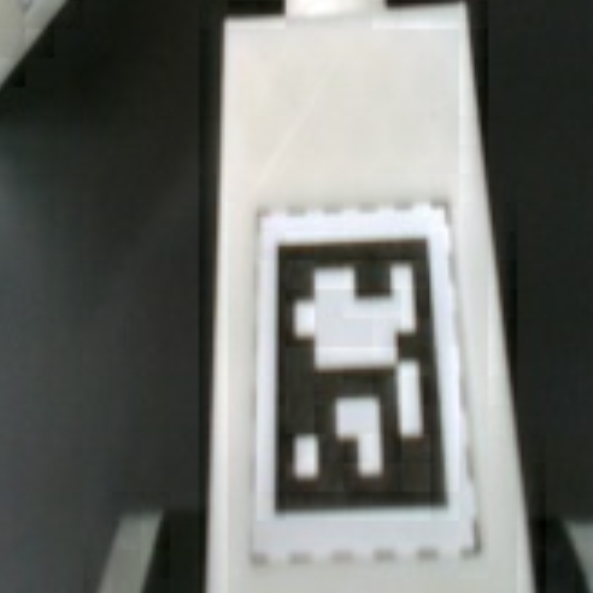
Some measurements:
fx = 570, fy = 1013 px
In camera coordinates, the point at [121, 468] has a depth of 4.1 inches.
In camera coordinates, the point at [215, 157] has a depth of 4.7 inches.
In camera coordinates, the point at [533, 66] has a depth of 4.6 inches.
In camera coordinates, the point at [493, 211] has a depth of 4.3 inches.
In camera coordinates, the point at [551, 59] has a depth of 4.6 inches.
